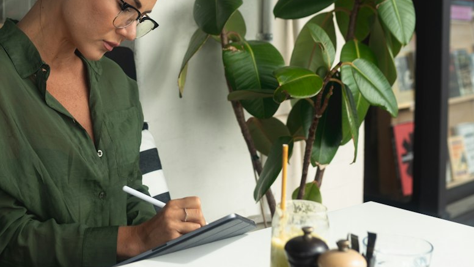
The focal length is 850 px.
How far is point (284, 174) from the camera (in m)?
1.258
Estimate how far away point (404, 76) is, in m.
4.141
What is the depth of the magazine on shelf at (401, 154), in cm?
418.0
